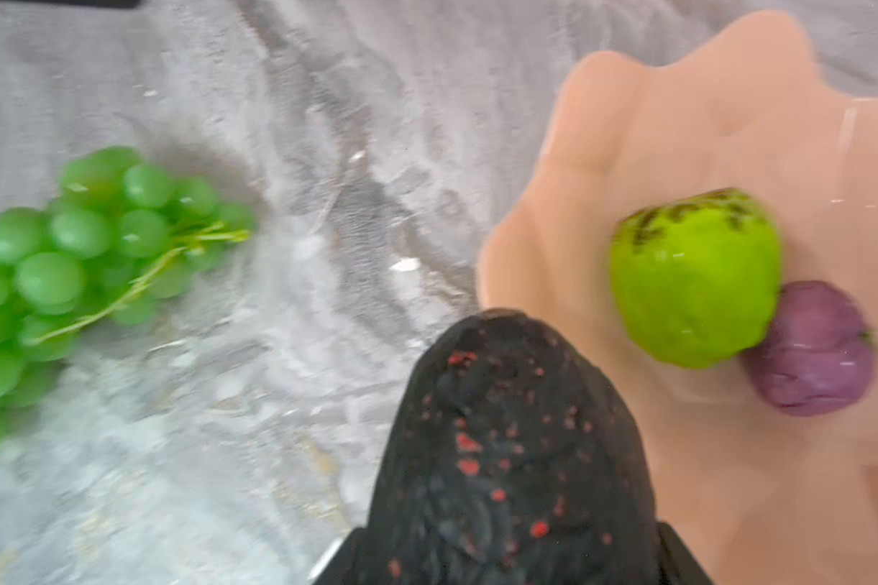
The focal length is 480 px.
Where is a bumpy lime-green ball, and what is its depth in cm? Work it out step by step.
Position in the image: (695, 251)
Edge pixels: (616, 303), (781, 260)
Size in the image = sqrt((781 - 616)**2 + (303 - 260)**2) = 171 px
Physical size ~ 7.0 cm
Distance from the camera = focal length * physical size / size in the image = 480 * 7.0 / 171 = 19.6 cm
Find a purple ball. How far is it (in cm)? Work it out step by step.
Position in the image: (810, 368)
Edge pixels: (780, 410), (850, 298)
Size in the image = sqrt((850 - 780)**2 + (410 - 298)**2) = 132 px
Physical size ~ 5.6 cm
Distance from the camera = focal length * physical size / size in the image = 480 * 5.6 / 132 = 20.4 cm
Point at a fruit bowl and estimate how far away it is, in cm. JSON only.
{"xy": [839, 509], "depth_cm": 21.6}
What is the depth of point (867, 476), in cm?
22.4
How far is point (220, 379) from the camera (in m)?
0.229
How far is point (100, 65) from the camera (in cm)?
25.4
